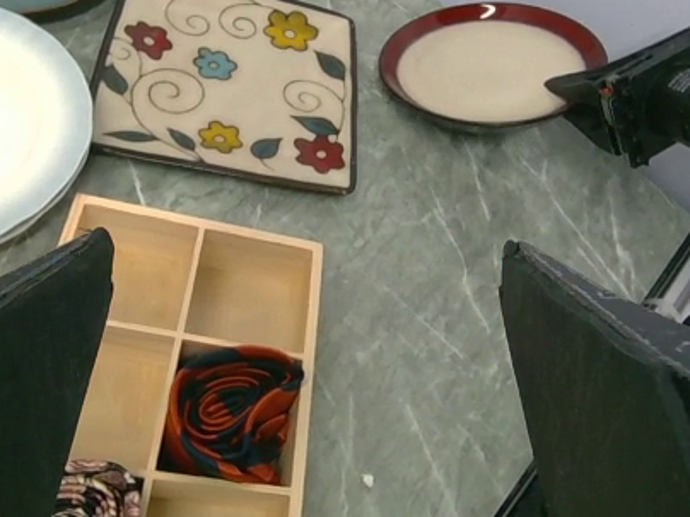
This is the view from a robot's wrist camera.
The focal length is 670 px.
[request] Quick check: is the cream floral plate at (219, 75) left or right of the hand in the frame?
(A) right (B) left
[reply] (B) left
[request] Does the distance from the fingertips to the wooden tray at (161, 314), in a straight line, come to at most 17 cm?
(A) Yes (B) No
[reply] (B) No
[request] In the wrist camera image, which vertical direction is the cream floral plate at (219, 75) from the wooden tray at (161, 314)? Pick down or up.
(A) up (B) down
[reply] (A) up
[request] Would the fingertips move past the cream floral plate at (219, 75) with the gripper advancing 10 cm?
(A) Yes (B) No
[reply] (B) No
